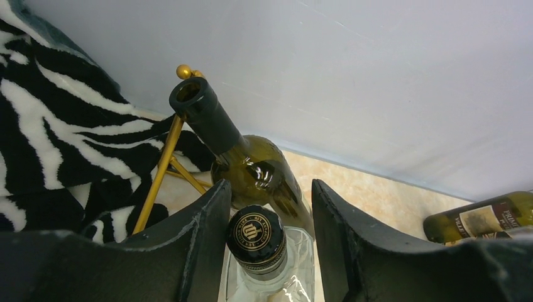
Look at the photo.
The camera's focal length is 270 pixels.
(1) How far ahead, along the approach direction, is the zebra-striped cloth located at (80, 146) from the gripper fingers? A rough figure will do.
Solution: 10 cm
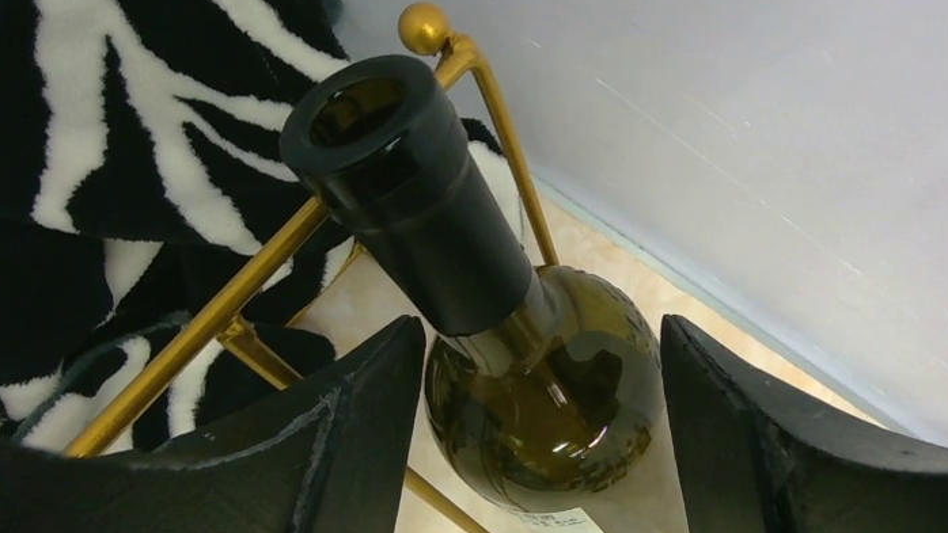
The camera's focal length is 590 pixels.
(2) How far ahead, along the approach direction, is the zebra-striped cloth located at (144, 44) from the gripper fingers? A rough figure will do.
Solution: 14 cm
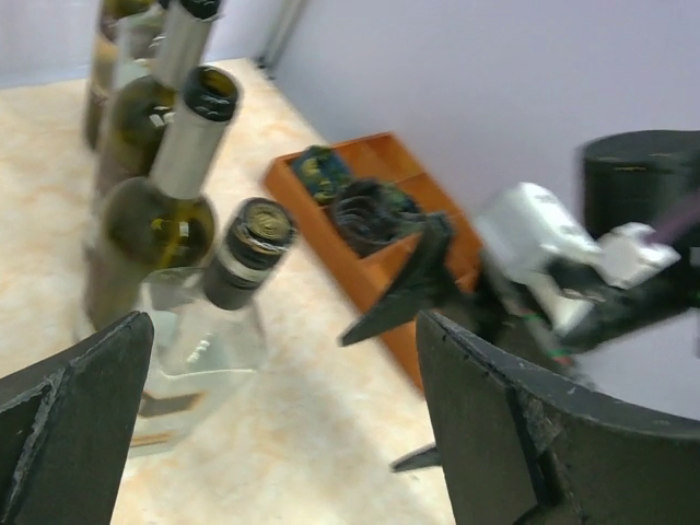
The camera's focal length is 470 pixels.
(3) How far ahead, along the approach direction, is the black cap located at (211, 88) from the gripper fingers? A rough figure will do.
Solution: 12 cm
